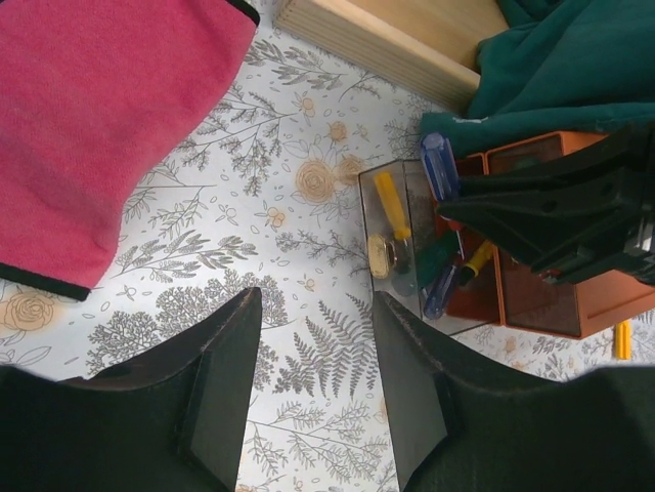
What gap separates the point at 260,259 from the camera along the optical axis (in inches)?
13.48

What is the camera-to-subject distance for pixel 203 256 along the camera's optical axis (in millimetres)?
320

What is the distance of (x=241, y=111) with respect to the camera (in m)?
0.337

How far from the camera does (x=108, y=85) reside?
0.283 m

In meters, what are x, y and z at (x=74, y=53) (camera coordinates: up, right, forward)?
(0.135, -0.170, 0.274)

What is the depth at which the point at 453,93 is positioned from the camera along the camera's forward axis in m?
0.414

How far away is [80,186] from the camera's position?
248mm

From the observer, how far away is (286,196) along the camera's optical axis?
355 millimetres

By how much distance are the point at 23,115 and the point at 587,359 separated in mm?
702

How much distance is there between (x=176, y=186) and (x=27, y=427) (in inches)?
11.63

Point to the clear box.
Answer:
(404, 241)

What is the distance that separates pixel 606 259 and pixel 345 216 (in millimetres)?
213

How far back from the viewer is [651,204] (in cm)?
19.9

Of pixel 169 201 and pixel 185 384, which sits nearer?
pixel 185 384

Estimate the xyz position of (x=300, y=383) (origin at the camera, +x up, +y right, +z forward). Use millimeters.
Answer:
(-119, -17, 357)

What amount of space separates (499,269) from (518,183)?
0.107 meters

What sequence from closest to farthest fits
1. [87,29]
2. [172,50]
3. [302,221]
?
[87,29] < [172,50] < [302,221]

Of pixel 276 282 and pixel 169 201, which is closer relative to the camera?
pixel 169 201
